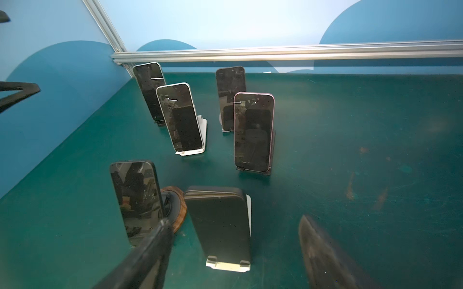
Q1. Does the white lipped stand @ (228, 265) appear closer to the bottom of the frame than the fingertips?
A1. yes

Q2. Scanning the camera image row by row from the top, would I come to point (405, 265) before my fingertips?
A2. no

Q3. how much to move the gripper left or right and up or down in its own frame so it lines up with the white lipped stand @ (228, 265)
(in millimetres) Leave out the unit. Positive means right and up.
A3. [-5, -201]

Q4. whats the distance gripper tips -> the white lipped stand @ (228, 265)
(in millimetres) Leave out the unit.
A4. 215

